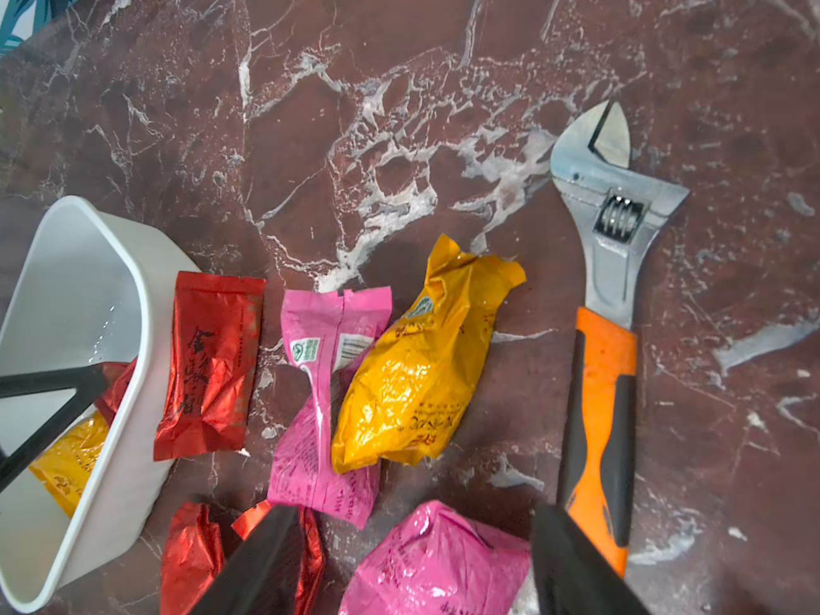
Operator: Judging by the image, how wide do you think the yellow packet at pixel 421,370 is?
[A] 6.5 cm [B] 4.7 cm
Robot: B
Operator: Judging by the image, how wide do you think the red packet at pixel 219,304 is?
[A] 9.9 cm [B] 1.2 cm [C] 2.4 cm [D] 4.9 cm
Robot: D
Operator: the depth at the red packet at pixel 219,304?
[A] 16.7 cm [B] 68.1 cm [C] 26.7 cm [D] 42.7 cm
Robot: C
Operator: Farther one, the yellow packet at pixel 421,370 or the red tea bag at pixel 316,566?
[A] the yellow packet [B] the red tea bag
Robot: B
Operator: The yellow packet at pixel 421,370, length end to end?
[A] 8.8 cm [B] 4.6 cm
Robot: A
